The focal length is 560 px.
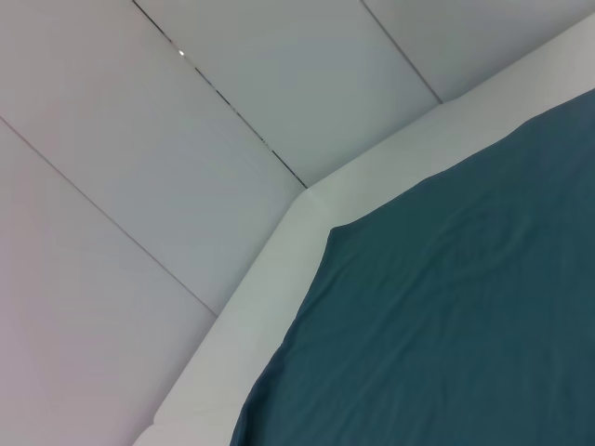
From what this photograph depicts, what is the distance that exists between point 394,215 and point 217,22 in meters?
0.57

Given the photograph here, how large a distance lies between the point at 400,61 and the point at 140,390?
0.70m

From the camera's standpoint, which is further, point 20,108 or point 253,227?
point 253,227

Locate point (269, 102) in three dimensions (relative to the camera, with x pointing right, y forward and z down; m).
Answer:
(-0.069, 1.163, -0.253)

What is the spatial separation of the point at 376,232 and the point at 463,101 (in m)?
0.31

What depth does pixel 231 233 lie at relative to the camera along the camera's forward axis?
1125 mm

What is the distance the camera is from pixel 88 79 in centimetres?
101.2

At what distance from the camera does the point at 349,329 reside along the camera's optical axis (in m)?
0.61

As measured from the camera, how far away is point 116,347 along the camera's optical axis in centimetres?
90.6

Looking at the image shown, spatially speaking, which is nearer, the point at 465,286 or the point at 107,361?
the point at 465,286

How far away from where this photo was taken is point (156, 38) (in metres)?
1.14

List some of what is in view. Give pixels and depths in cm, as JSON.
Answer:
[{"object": "shirt", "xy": [446, 326], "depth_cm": 48.8}]

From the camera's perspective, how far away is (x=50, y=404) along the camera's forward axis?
0.82 metres

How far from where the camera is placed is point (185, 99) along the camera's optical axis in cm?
114.5

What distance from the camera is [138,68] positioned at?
1089 millimetres

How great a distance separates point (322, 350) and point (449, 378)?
0.21 m

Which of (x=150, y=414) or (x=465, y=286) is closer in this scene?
(x=465, y=286)

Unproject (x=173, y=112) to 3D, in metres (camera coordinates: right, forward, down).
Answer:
(-0.255, 1.115, -0.222)
